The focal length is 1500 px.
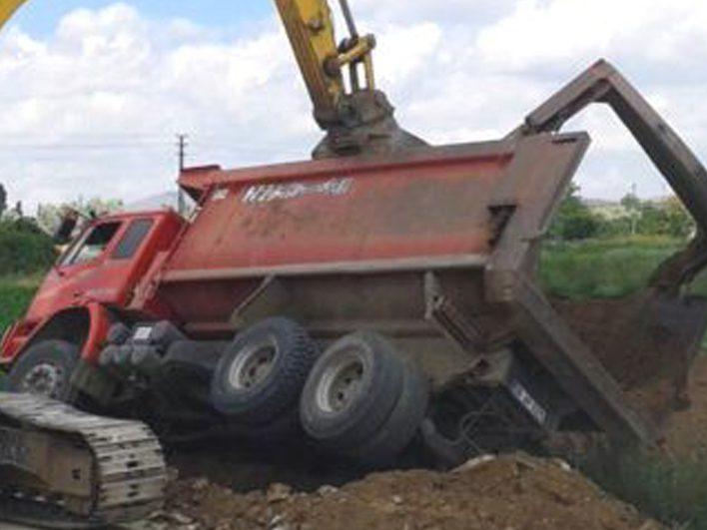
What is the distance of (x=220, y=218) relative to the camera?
12560 mm

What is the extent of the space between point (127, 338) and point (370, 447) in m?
3.05

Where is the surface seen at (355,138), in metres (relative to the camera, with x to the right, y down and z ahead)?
(0.02, -1.01, 11.95)

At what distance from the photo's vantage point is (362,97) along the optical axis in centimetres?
1223

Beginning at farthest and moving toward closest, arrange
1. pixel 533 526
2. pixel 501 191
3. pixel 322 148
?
1. pixel 322 148
2. pixel 501 191
3. pixel 533 526

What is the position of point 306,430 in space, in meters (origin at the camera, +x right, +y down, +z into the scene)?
(-0.32, 1.11, 10.03)

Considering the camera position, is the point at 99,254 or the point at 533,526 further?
the point at 99,254

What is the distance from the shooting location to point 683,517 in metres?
9.08

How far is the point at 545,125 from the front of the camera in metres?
10.9

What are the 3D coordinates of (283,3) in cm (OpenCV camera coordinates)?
(-58, -217, 1240)

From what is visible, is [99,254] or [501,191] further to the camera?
[99,254]

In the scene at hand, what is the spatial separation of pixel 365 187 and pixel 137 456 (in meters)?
3.22

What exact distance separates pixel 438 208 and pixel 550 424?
173cm

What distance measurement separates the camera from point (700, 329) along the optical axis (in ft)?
39.1

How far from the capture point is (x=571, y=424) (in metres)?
11.0

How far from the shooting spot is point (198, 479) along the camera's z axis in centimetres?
1083

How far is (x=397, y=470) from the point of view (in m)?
10.0

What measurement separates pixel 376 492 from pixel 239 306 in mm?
3004

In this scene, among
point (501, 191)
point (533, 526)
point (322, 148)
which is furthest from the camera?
point (322, 148)

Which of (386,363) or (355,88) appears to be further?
(355,88)

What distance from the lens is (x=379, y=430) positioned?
9.75m

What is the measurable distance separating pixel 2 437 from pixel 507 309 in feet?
11.1

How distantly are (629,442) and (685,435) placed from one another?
1214 millimetres
